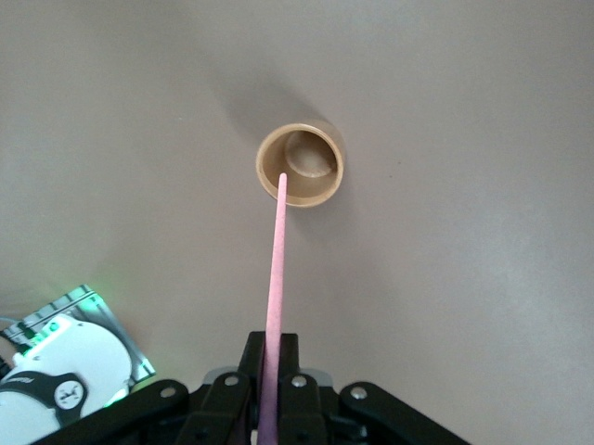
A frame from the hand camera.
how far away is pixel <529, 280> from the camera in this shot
approximately 47.0cm
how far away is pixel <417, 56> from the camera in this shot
approximately 40.6cm
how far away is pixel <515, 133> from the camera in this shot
approximately 41.6cm
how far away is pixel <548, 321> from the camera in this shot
approximately 48.4cm
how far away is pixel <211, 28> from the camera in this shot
approximately 42.9cm
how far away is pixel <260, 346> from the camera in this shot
approximately 14.5cm
